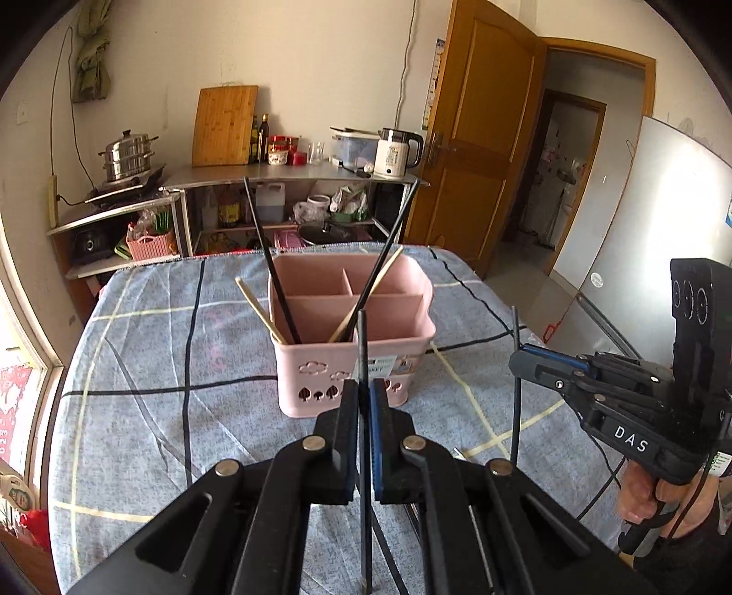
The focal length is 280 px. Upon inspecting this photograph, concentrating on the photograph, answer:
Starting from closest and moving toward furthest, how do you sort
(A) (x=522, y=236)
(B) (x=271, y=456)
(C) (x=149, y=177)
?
(B) (x=271, y=456)
(C) (x=149, y=177)
(A) (x=522, y=236)

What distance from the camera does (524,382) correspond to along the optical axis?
1.142ft

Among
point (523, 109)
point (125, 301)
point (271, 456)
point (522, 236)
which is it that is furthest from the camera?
point (522, 236)

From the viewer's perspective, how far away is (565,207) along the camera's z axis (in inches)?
114.45

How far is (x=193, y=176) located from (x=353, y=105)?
3.026ft

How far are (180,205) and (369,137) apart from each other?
0.907 meters

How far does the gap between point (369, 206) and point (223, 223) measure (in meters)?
0.832

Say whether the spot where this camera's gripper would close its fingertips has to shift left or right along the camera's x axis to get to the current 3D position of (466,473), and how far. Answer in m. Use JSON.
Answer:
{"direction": "right", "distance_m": 0.030}

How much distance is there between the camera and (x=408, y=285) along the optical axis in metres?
0.292

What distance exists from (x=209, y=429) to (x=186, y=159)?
4.807 ft

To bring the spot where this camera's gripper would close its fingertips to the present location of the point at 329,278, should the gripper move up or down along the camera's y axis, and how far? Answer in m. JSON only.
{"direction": "up", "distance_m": 0.072}

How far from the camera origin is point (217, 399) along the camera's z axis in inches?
10.65

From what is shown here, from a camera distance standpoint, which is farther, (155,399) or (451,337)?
(451,337)

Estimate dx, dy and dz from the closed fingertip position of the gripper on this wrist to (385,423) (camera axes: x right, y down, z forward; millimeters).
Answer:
(8, 1, -42)

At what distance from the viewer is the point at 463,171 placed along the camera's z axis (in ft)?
4.430

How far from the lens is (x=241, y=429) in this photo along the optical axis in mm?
252

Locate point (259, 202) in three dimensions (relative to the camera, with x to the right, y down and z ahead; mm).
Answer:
(-525, -579, 1299)

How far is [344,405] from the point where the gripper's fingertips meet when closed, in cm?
3.4

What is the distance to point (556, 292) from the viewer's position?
2.221m

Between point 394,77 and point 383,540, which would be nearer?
point 383,540

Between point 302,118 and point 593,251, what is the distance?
2639 millimetres

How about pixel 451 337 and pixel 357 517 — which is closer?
pixel 357 517

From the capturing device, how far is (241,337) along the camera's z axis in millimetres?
346

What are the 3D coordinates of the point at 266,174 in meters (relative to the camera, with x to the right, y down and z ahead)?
(-0.402, -0.590, 1.029)

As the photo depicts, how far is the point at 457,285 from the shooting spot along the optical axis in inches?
21.07

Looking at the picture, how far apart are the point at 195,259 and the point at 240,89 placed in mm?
1133

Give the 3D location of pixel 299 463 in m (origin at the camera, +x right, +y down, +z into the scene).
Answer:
(-0.017, 0.041, 0.069)
